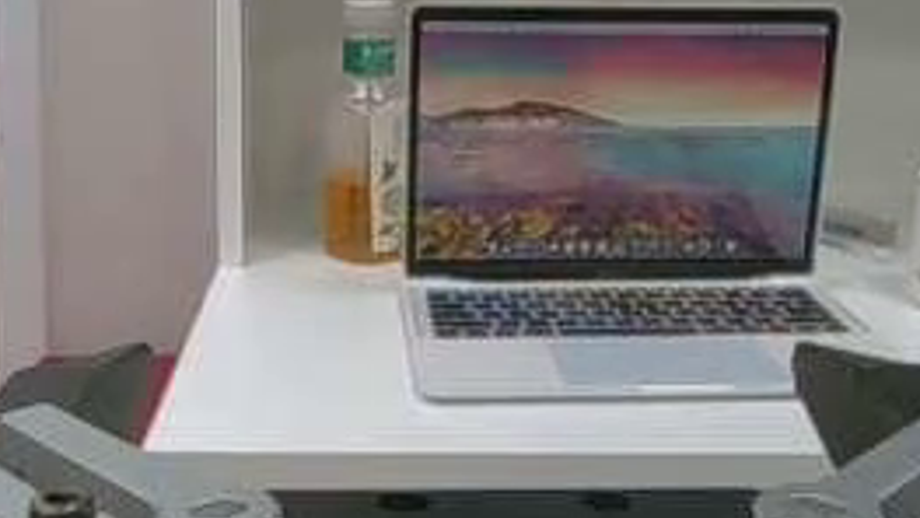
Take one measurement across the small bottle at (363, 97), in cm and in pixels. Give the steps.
Real span: about 19.2 cm
Edge pixels: (363, 1), (363, 260)
Apparent span = 260 - 1 = 259 px
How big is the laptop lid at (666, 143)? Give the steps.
Real span: about 28.2 cm
Edge pixels: (411, 143), (823, 143)
Apparent span = 823 - 411 = 412 px
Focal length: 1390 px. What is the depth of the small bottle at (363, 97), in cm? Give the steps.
Depth = focal length * real span / apparent span = 1390 * 19.2 / 259 = 103.0 cm
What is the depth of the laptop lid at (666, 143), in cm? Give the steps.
Depth = focal length * real span / apparent span = 1390 * 28.2 / 412 = 95.1 cm
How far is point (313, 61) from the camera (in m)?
1.23
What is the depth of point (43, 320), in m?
1.26
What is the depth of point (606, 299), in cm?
91.9
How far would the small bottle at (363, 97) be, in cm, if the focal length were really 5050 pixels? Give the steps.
Depth = focal length * real span / apparent span = 5050 * 19.2 / 259 = 374.4 cm
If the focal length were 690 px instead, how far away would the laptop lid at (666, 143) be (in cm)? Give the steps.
Depth = focal length * real span / apparent span = 690 * 28.2 / 412 = 47.2 cm
